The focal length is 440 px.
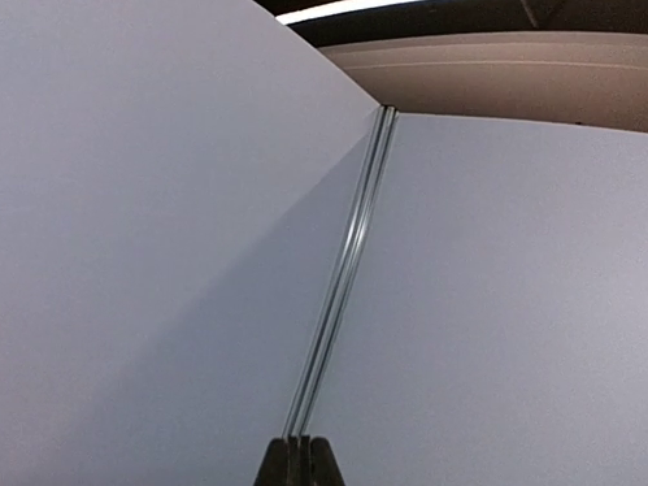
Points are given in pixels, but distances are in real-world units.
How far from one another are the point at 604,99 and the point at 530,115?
2.050ft

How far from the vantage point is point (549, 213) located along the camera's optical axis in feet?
2.110

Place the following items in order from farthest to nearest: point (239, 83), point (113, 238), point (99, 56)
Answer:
point (239, 83) > point (113, 238) > point (99, 56)

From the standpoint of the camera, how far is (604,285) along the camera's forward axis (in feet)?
1.869

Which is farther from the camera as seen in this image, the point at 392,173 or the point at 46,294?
the point at 392,173

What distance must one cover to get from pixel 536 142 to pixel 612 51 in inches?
68.56

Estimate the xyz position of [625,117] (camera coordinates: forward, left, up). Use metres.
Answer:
(2.260, -1.894, 0.760)

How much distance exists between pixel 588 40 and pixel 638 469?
207.8cm

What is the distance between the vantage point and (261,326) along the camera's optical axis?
727mm

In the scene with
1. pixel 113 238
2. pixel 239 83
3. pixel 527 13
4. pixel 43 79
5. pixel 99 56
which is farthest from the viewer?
pixel 527 13

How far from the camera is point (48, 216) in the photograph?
437 millimetres

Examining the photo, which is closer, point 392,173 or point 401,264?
point 401,264

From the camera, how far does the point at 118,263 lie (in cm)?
51.6

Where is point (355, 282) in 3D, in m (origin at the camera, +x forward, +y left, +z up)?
(0.842, -0.060, -0.075)

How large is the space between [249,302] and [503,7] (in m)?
2.419

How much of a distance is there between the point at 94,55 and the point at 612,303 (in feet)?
2.514

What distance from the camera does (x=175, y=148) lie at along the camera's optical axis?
1.787 ft

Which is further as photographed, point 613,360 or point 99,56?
point 613,360

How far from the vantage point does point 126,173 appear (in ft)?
1.641

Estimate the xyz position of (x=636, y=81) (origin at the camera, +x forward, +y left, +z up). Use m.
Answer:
(1.890, -1.715, 0.855)

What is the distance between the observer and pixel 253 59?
60.7 cm

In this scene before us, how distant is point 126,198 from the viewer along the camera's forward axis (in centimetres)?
50.8

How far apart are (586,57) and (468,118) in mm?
1769
